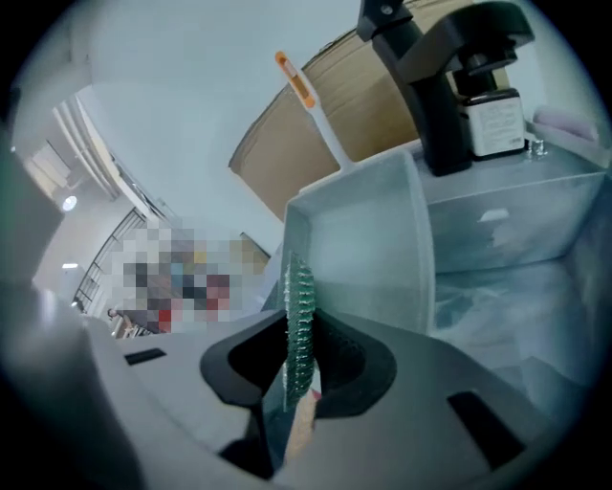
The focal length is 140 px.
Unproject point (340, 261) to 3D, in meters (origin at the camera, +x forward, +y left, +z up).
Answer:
(0.163, -0.041, -0.024)

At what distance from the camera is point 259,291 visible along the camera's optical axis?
19.1 centimetres

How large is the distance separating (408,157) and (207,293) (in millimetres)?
1154

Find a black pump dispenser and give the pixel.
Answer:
[460,77]

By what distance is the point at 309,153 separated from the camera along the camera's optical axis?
26.3 cm

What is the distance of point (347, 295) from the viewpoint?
146 mm

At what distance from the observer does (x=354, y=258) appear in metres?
0.15

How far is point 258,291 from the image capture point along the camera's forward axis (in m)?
0.19

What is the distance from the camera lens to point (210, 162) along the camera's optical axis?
415mm

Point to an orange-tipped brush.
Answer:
[298, 84]

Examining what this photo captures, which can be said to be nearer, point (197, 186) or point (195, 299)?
point (197, 186)

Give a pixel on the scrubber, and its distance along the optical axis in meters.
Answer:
(298, 325), 0.084 meters

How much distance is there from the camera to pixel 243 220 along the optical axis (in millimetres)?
643

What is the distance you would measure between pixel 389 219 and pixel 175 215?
197.1cm

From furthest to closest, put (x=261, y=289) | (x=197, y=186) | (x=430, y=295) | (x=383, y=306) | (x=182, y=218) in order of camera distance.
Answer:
1. (x=182, y=218)
2. (x=197, y=186)
3. (x=261, y=289)
4. (x=383, y=306)
5. (x=430, y=295)

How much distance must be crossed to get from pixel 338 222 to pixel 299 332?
132 mm

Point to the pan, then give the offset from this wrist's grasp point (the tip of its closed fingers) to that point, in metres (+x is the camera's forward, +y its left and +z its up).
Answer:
(368, 239), offset (0.037, -0.073, 0.055)

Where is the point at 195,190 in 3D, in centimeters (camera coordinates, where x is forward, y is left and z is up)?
(63.1, 57.8, 26.5)

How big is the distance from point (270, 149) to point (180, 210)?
137.8 cm

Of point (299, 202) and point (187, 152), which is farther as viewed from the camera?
point (187, 152)

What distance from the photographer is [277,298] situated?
175 millimetres
